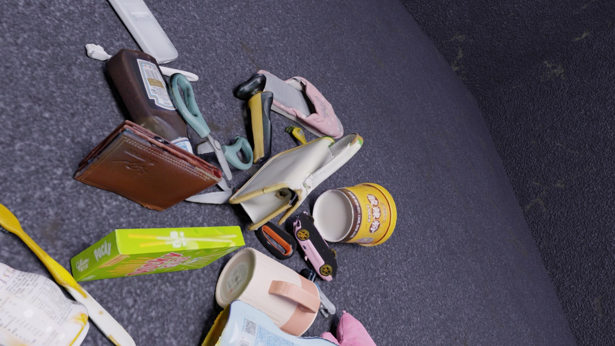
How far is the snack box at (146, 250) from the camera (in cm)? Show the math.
Opposite edges: (71, 259), (244, 241)
True span across the line of sight ≈ 18.3 cm
Apparent span = sqrt((244 - 71)^2 + (259 - 241)^2) = 174 px
Focal length ≈ 440 px
Depth = focal length * true span / apparent span = 440 * 18.3 / 174 = 46.3 cm
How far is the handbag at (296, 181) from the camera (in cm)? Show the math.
Opposite edges: (251, 230), (354, 133)
True span across the line of sight ≈ 20.0 cm
Apparent span = sqrt((354 - 251)^2 + (230 - 133)^2) = 141 px
Depth = focal length * true span / apparent span = 440 * 20.0 / 141 = 62.4 cm
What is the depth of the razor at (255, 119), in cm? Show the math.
Opposite edges: (249, 78), (270, 156)
True span across the line of sight ≈ 13.9 cm
Apparent span = sqrt((270 - 249)^2 + (156 - 78)^2) = 81 px
Depth = focal length * true span / apparent span = 440 * 13.9 / 81 = 75.5 cm
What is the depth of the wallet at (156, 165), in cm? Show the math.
Opposite edges: (73, 177), (221, 173)
True span across the line of sight ≈ 16.3 cm
Apparent span = sqrt((221 - 73)^2 + (177 - 173)^2) = 148 px
Depth = focal length * true span / apparent span = 440 * 16.3 / 148 = 48.5 cm
